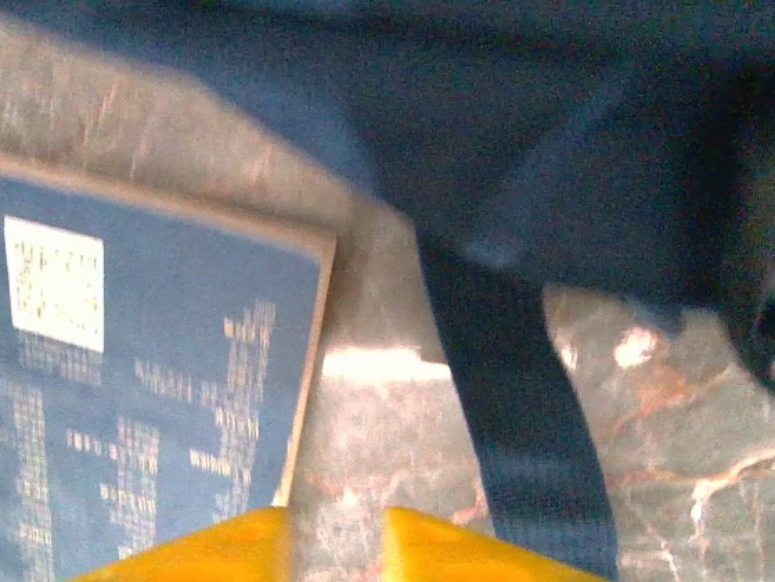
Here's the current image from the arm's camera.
Relative to the camera, the blue book at (x=103, y=342) sits at a depth of 0.13 m.
With respect to the gripper tips, the lateral displacement of the blue book at (x=103, y=342) is 0.06 m left.
Aiming the end effector at the blue book at (x=103, y=342) requires, in the camera image, a move up.
